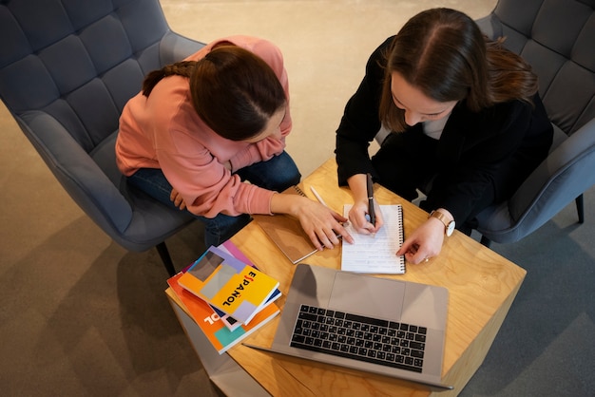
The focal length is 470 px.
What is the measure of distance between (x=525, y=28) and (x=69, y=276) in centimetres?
188

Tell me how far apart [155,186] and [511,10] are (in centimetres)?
129

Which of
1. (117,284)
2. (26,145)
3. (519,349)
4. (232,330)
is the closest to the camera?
(232,330)

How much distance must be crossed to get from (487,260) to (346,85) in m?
1.53

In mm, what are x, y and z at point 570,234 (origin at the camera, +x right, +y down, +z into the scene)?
(1030, 134, 1784)

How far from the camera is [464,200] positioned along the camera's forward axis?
50.0 inches

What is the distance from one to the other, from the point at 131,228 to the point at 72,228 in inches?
29.6

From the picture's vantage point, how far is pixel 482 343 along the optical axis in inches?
46.0

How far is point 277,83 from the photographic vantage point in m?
1.11

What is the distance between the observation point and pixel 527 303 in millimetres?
1631

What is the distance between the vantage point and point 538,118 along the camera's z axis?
1.29 metres

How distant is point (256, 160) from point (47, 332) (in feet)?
3.28

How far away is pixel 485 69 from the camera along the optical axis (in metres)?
1.05

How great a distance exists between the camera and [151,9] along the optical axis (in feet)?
5.42

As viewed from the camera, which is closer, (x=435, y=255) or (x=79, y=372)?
(x=435, y=255)

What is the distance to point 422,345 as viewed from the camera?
1.00 metres

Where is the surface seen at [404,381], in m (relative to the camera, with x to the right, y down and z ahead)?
(0.22, 0.37, 0.96)

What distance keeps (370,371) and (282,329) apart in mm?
211

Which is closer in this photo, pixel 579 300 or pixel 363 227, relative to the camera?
pixel 363 227

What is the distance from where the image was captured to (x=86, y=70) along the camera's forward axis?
1562 millimetres

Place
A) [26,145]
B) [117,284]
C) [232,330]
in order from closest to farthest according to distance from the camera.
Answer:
[232,330], [117,284], [26,145]

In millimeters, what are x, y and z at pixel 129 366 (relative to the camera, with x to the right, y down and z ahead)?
(-574, 574, 1618)

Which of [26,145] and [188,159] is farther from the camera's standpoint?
[26,145]
